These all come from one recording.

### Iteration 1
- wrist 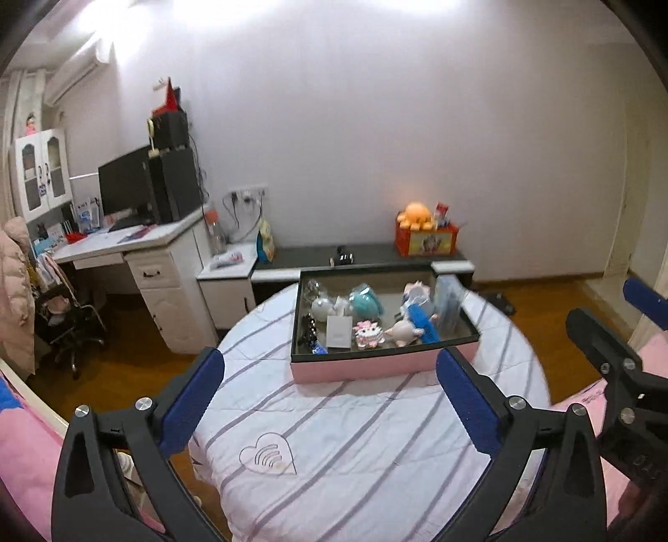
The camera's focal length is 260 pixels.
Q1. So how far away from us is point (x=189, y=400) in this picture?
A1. ~3.0 inches

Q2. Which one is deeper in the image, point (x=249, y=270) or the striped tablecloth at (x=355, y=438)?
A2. point (x=249, y=270)

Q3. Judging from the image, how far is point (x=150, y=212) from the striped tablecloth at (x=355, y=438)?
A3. ~63.4 inches


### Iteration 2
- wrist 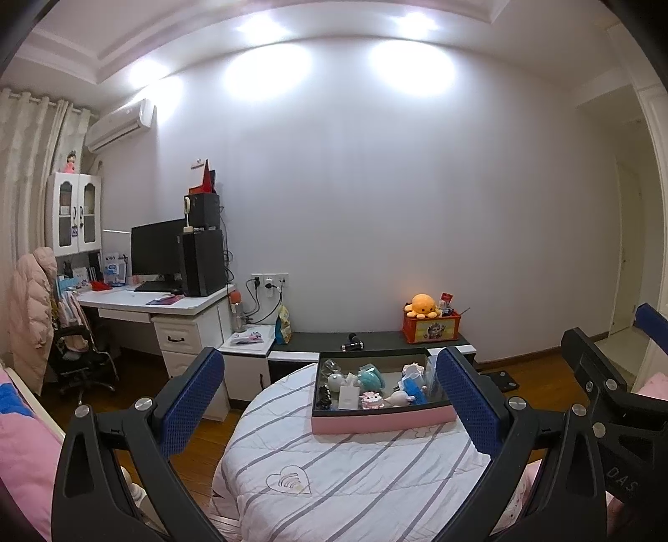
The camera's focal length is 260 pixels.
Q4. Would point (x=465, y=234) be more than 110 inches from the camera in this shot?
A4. no

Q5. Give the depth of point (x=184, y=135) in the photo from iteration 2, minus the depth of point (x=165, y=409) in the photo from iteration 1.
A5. 55.5 inches

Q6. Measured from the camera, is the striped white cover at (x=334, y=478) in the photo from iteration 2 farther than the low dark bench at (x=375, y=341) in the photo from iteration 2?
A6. no

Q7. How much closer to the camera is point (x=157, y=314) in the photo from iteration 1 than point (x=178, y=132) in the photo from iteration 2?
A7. 13.0 inches

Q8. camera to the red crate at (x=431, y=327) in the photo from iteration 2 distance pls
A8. ~54.4 inches

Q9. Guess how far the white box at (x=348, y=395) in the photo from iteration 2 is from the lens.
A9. ~18.3 inches

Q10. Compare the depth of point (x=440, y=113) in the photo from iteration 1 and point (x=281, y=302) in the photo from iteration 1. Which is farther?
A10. point (x=440, y=113) in the photo from iteration 1

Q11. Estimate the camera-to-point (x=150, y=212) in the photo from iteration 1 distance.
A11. ~50.0 inches

